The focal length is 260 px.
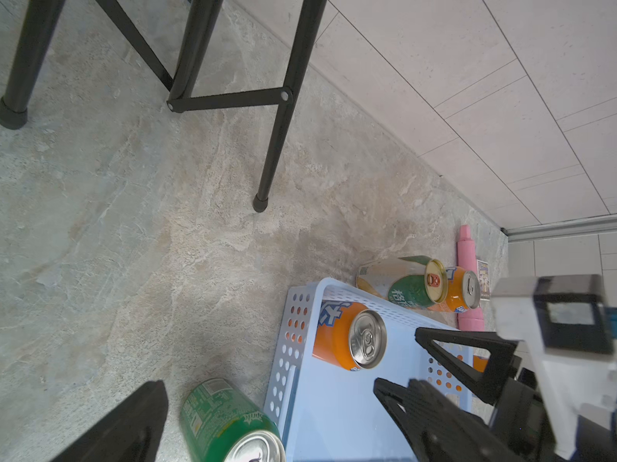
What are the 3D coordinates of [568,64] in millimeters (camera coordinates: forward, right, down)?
(402, 358, -215)

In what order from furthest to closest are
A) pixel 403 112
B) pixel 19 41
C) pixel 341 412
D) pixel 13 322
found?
pixel 403 112
pixel 341 412
pixel 13 322
pixel 19 41

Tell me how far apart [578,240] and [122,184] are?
1022mm

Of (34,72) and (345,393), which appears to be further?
(345,393)

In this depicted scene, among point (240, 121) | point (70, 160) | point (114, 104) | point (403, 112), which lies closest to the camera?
point (70, 160)

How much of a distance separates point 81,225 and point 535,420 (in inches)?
14.75

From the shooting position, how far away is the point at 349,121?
1.525 feet

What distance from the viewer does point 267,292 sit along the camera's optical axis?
1.053 ft

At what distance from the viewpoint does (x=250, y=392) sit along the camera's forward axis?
29.0 centimetres

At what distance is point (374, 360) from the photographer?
10.23 inches

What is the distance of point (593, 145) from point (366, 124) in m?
0.408

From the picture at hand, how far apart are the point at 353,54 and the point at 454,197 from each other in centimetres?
40.5

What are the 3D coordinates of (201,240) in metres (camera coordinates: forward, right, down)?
(0.282, -0.122, 0.011)

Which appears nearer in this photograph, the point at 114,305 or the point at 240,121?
the point at 114,305

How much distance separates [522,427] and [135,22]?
1.560ft

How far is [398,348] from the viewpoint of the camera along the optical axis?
44.7cm

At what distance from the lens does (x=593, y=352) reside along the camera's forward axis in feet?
0.492

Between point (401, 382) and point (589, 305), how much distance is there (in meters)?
0.354

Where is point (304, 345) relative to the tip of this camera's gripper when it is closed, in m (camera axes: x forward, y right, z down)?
(0.168, 0.002, 0.055)

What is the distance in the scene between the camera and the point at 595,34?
0.366 meters

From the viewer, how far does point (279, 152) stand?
24.6 cm

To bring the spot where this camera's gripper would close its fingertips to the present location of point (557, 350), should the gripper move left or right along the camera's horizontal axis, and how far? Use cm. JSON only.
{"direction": "right", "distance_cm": 15.0}

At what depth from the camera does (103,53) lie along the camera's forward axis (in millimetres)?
254

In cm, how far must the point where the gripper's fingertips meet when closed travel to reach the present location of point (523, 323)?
15.8

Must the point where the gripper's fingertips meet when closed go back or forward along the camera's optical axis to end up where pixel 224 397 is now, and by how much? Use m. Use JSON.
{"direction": "forward", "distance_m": 0.125}

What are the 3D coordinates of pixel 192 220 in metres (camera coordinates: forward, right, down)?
(0.280, -0.131, -0.010)

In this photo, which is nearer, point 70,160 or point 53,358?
point 53,358
